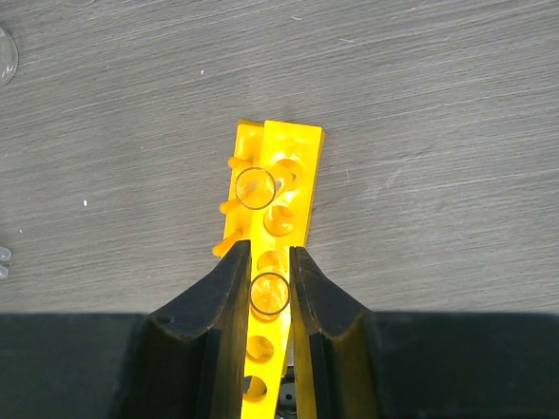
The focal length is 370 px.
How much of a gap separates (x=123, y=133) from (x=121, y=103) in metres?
0.028

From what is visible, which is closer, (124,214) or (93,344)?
(93,344)

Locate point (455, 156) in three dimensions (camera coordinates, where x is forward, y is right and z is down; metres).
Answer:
(0.322, 0.153, -0.046)

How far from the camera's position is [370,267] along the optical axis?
342 millimetres

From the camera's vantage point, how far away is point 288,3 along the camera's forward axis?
1.056 feet

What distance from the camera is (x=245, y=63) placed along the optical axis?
332 millimetres

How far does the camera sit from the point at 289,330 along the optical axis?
264 millimetres

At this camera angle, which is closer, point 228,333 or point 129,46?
point 228,333

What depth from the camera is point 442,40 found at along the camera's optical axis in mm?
312

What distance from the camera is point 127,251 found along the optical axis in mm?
367

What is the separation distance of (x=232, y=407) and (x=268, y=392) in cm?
20.8

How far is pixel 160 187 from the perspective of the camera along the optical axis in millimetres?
355

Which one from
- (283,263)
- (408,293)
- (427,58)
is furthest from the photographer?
(408,293)

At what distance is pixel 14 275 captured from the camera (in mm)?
385

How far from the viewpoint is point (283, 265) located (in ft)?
0.851

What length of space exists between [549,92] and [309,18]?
0.211 m

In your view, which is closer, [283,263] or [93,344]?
[93,344]

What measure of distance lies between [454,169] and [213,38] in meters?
0.243

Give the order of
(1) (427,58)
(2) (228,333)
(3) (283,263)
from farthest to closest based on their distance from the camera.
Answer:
(1) (427,58) → (3) (283,263) → (2) (228,333)

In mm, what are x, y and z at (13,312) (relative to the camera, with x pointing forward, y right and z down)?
(390, -283, 110)

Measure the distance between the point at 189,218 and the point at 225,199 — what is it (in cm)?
4.0

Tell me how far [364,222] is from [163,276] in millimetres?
200

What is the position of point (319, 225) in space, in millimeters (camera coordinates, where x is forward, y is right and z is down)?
(342, 37, 15)
